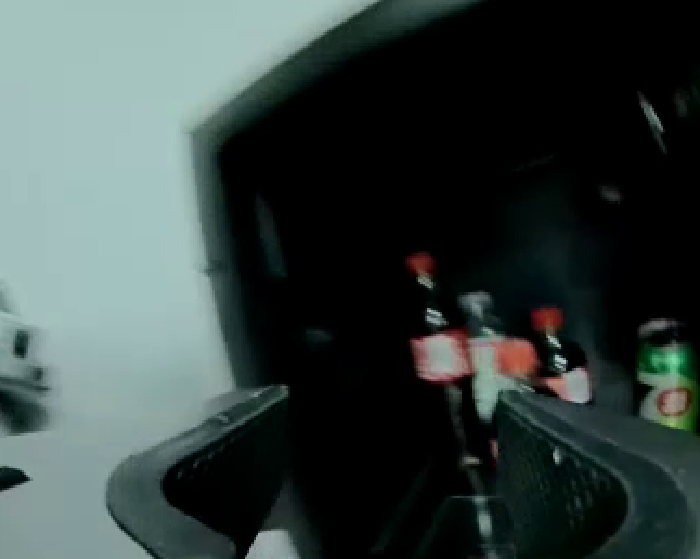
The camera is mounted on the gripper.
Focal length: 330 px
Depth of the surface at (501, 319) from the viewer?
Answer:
~351 millimetres
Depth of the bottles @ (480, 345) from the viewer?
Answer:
~337 millimetres
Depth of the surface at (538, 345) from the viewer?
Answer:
~294 millimetres
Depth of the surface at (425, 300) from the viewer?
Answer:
~335 millimetres
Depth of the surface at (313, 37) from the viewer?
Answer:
~164 millimetres
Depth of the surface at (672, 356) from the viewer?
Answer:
~198 millimetres
